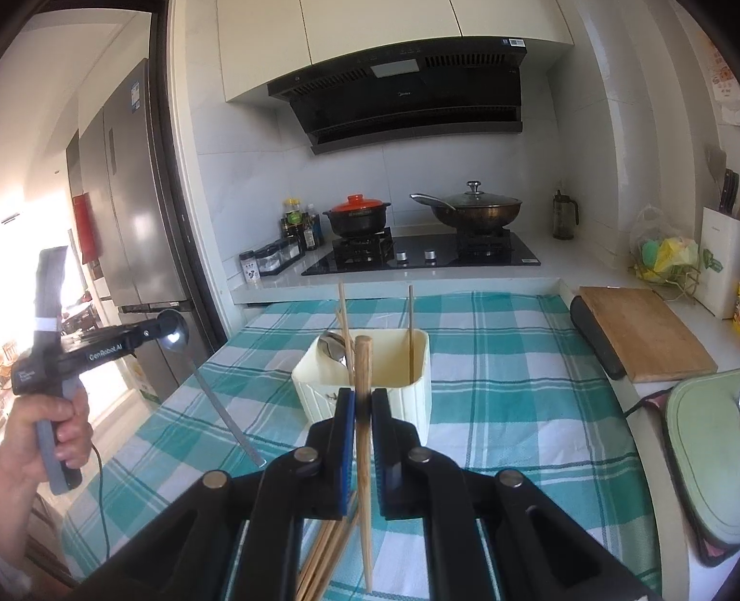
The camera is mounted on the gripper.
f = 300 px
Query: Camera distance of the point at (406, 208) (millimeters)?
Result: Somewhere near 1267 mm.
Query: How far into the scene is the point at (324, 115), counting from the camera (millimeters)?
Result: 1017 mm from the camera.
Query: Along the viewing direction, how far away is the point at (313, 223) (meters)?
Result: The point at (313, 223) sits about 1.32 m away.
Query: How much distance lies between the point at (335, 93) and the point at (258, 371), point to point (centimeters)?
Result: Best guess: 102 cm.
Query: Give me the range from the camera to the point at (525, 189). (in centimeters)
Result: About 107 cm from the camera.
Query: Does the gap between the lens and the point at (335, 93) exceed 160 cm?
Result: No.
